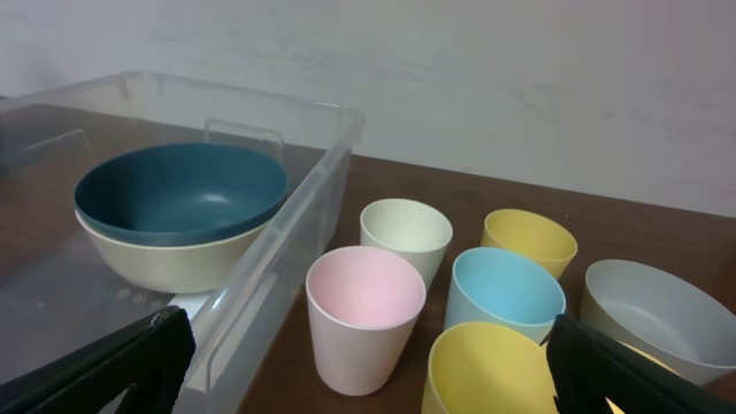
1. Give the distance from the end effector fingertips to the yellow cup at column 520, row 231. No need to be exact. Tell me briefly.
Around 30 centimeters to the yellow cup at column 520, row 231.
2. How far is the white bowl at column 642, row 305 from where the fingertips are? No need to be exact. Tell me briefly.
Close to 39 centimeters.
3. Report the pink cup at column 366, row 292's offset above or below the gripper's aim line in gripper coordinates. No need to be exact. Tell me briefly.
The gripper should go 11 centimeters down.
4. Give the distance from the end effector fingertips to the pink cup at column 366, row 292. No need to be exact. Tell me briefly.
Something like 19 centimeters.
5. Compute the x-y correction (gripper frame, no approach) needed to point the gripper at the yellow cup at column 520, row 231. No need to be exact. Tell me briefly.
Go 15 centimeters right and 10 centimeters down.
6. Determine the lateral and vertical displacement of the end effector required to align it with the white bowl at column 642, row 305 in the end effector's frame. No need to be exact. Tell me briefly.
Shift 27 centimeters right and 17 centimeters down.
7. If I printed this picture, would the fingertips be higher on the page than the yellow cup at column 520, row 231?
No.
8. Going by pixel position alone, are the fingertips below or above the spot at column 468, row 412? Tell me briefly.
The fingertips appear above the spot at column 468, row 412 in the photo.
